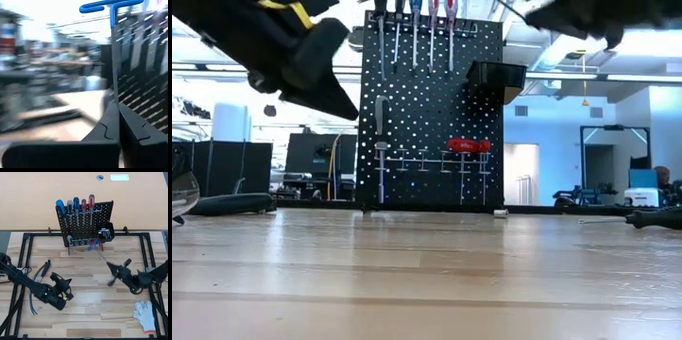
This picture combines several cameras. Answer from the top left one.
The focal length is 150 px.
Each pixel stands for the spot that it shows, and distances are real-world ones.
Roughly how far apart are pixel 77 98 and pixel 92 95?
0.184 meters

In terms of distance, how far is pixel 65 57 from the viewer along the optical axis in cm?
301.4

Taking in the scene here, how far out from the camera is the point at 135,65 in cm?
36.0

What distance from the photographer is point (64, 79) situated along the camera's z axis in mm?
3118

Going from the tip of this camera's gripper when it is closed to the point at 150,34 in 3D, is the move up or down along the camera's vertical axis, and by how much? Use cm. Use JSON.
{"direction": "up", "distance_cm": 13.2}

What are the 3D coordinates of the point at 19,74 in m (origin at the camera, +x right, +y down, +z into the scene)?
(-0.369, -0.053, 0.938)

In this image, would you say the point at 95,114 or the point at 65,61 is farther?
the point at 65,61

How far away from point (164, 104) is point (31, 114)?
0.635m

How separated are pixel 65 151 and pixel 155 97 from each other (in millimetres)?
345

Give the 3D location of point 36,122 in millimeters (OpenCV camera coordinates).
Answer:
(-203, 166, 689)

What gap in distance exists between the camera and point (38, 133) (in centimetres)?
61.7

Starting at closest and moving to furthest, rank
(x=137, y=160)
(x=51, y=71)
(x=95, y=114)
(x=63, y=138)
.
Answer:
(x=137, y=160), (x=63, y=138), (x=95, y=114), (x=51, y=71)

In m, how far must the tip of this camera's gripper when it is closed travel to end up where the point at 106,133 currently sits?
0.047

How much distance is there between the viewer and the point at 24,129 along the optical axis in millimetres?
640

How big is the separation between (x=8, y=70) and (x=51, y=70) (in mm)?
2005

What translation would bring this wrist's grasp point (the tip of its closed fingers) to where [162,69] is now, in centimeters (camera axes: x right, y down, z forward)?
(15.1, -5.1, 21.5)

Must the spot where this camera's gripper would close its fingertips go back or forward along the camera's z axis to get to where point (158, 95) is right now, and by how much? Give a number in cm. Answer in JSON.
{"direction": "forward", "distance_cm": 22.3}

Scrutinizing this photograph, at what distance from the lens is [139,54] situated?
35.1cm

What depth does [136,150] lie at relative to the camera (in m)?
0.061

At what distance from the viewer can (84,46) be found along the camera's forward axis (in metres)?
3.184

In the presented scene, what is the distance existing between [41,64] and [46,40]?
0.433 m

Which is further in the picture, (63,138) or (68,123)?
(68,123)

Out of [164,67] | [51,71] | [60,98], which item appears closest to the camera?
[164,67]

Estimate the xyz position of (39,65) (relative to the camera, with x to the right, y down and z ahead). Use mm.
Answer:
(-770, -327, 2818)

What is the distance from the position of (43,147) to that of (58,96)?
1223 mm

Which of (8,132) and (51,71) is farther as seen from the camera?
(51,71)

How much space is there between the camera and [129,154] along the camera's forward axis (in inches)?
2.86
